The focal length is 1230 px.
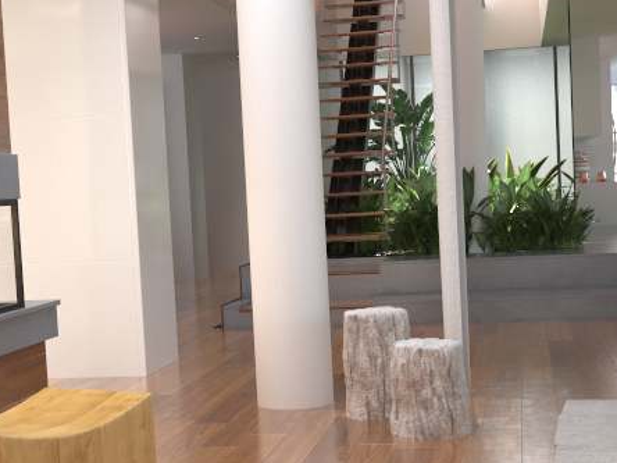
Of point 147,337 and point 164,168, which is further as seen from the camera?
point 164,168

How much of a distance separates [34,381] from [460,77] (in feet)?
16.8

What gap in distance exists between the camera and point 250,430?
470 cm

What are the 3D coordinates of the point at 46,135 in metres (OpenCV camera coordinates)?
(-1.33, -0.49, 6.27)

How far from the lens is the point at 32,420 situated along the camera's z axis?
295 cm

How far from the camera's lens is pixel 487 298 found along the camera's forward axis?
7.90 meters

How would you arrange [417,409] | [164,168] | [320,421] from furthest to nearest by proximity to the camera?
1. [164,168]
2. [320,421]
3. [417,409]

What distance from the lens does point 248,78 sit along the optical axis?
511 cm

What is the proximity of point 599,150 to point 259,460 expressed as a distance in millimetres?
11563

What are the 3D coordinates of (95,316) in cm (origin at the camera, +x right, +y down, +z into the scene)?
(-109, 43, 627)

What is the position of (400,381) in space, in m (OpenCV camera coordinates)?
(0.33, 0.54, 4.41)

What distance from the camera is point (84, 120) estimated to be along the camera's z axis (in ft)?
20.4

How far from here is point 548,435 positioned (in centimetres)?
434

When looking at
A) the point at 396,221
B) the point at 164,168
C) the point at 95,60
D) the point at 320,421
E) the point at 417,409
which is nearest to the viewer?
the point at 417,409

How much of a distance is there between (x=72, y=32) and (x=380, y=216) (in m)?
4.35

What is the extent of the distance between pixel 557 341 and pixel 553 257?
1.69 meters

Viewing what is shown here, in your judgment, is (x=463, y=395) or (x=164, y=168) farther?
(x=164, y=168)

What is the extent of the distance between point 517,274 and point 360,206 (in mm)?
2049

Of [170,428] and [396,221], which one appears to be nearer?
[170,428]

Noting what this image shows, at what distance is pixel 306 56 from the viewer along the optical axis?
509 centimetres

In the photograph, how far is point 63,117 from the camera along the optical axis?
625 cm

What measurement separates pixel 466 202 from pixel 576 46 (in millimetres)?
4162

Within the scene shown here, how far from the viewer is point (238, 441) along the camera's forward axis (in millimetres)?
4493
